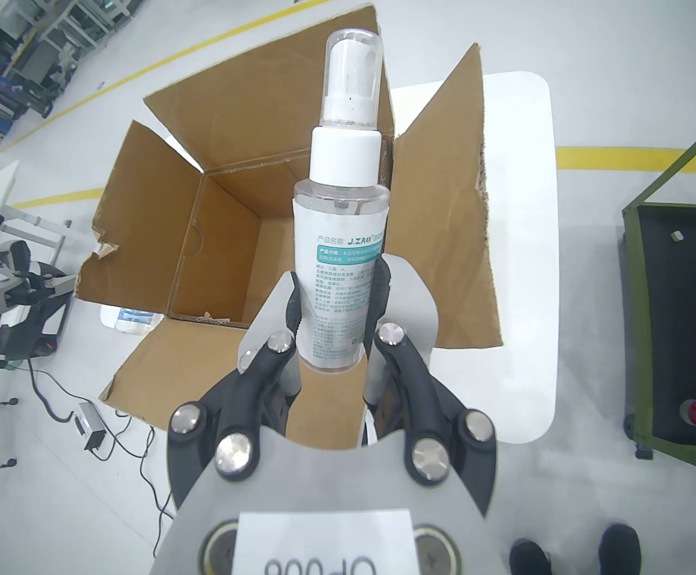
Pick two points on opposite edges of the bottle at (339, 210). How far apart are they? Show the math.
Actual span: about 14.4 cm
Opposite edges: (324, 371), (357, 29)
Span in pixels = sqrt((357 - 324)^2 + (371 - 29)^2) = 344 px
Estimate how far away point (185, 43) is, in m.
2.312
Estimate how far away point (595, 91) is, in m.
0.949
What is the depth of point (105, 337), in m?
1.561
